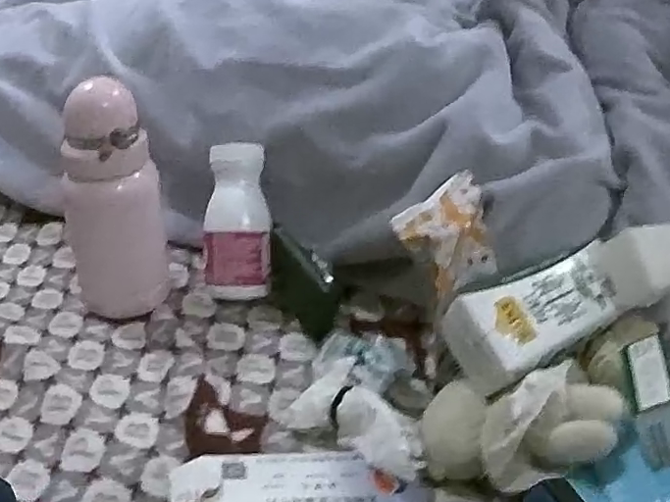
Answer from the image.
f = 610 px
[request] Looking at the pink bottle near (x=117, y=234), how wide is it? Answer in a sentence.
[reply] I'd estimate 6.4 cm.
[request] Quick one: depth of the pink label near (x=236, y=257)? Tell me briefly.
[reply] Around 41.7 cm.
